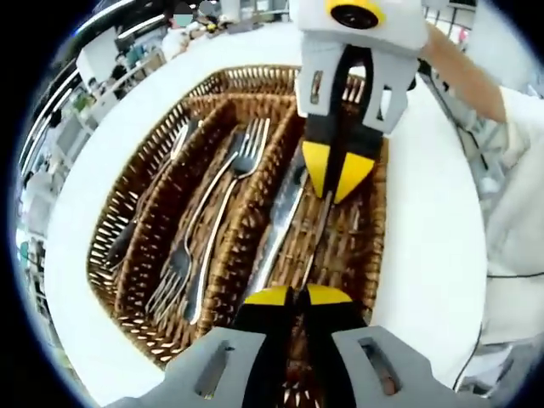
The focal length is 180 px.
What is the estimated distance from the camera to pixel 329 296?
8.8 cm

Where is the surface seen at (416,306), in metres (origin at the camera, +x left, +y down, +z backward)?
(-0.116, 0.088, -0.114)

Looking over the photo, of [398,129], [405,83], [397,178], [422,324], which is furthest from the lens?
[398,129]

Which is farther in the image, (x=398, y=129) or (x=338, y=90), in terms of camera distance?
(x=398, y=129)

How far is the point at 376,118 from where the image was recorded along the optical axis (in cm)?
10.0

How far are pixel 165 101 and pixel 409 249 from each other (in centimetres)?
51.2

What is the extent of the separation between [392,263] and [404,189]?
83mm

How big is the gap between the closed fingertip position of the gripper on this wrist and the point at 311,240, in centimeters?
3.7

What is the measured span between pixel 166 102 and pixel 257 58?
0.258 metres

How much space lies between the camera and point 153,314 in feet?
0.361

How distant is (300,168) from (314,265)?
88 mm

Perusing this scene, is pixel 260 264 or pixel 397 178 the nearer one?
pixel 260 264

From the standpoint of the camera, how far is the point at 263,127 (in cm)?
18.4

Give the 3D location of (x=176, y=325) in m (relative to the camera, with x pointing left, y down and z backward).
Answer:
(0.098, 0.101, -0.109)

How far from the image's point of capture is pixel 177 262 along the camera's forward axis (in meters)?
0.132

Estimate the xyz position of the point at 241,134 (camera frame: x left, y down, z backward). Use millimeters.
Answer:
(54, -86, -190)

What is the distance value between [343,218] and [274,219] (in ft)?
0.189

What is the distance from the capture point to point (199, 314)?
114 millimetres

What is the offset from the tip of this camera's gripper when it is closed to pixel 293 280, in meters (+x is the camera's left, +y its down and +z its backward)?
(-0.006, 0.002, -0.003)

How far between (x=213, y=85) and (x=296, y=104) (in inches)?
7.21

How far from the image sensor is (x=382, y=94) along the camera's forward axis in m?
0.090

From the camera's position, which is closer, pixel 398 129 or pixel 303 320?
pixel 303 320

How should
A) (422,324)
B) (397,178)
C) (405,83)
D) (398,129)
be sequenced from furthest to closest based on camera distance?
(398,129), (397,178), (422,324), (405,83)

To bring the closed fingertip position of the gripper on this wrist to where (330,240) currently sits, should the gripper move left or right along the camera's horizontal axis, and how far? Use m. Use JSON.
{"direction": "right", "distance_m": 0.035}

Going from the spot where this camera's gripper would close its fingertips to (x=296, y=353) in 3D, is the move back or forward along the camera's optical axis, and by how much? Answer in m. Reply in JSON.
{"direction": "back", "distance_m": 0.023}

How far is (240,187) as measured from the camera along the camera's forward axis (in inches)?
6.35

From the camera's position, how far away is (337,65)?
0.297 feet
